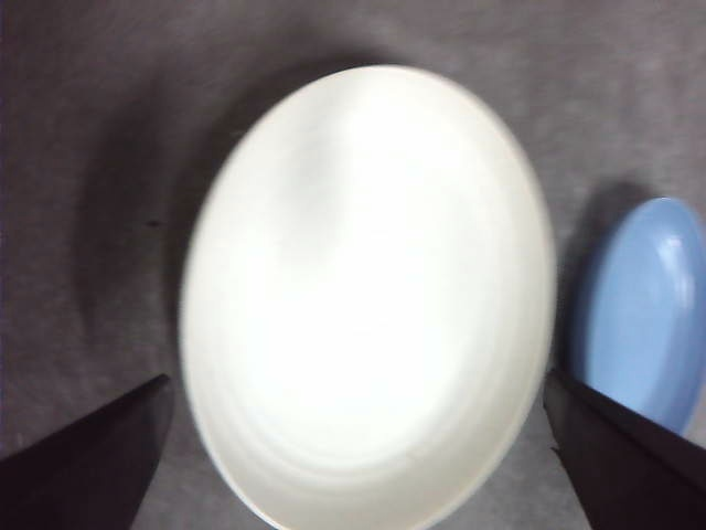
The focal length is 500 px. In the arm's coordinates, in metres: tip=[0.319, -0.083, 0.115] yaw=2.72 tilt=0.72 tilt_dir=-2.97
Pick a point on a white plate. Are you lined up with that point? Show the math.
White plate: at (368, 308)
Spot straight below the gripper: (234, 347)
Error right in the picture ≈ 0.068 m
Error up in the picture ≈ 0.011 m
Picture right, in the arm's axes = (cos(yaw), sin(yaw)) = (cos(2.72), sin(2.72)) = (-0.912, 0.409)
Picture up, in the arm's axes = (-sin(yaw), cos(yaw)) = (-0.409, -0.912)
Move = error right × picture right + error up × picture up = 0.068 × (-0.912, 0.409) + 0.011 × (-0.409, -0.912) = (-0.067, 0.018) m
New position = tip + move = (0.319, -0.083) + (-0.067, 0.018) = (0.252, -0.065) m
Distance to move = √((-0.067)² + 0.018²) = 0.069 m
Lined up (within 0.02 m)? 0.069 ≥ 0.02, so no
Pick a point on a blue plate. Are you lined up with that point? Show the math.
Blue plate: at (638, 348)
Spot straight below the gripper: (234, 347)
Error right in the picture ≈ 0.326 m
Error up in the picture ≈ -0.031 m
Picture right, in the arm's axes = (cos(yaw), sin(yaw)) = (cos(2.72), sin(2.72)) = (-0.912, 0.409)
Picture up, in the arm's axes = (-sin(yaw), cos(yaw)) = (-0.409, -0.912)
Move = error right × picture right + error up × picture up = 0.326 × (-0.912, 0.409) + (-0.031) × (-0.409, -0.912) = (-0.285, 0.162) m
New position = tip + move = (0.319, -0.083) + (-0.285, 0.162) = (0.034, 0.079) m
Distance to move = √((-0.285)² + 0.162²) = 0.328 m
Lined up (within 0.02 m)? 0.328 ≥ 0.02, so no
